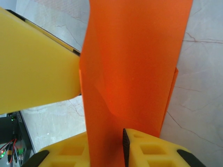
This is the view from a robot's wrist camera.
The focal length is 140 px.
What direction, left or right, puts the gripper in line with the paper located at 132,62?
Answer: right
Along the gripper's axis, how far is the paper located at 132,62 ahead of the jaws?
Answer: 2.8cm
